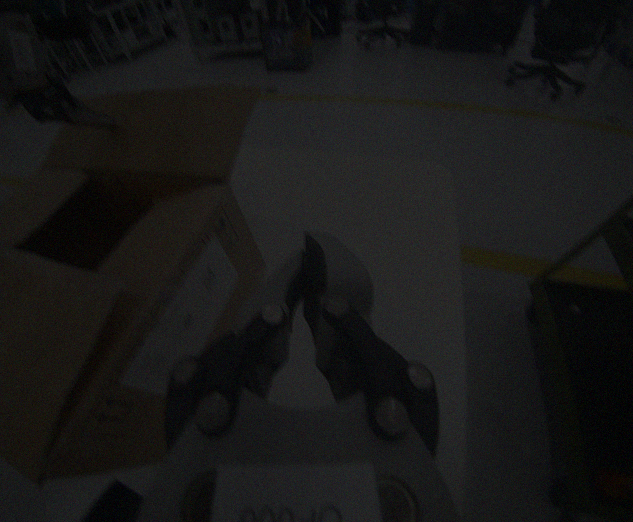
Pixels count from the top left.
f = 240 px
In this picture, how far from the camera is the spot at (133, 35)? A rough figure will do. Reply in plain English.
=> The spot at (133, 35) appears at a camera distance of 3.4 meters.
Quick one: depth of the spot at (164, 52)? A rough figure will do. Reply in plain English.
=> The z-distance from the camera to the spot at (164, 52) is 3.5 meters.
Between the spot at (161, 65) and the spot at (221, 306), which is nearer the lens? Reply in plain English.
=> For the spot at (221, 306) versus the spot at (161, 65), closer to the camera is the spot at (221, 306).
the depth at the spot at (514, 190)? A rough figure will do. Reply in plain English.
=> The camera depth at the spot at (514, 190) is 1.2 meters.
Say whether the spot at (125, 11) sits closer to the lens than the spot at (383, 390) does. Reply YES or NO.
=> NO
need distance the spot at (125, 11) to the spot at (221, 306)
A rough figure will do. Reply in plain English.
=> Straight-line distance, the spot at (125, 11) to the spot at (221, 306): 5.8 meters.
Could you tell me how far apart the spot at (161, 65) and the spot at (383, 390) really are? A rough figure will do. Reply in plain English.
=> Straight-line distance, the spot at (161, 65) to the spot at (383, 390): 4.4 meters.
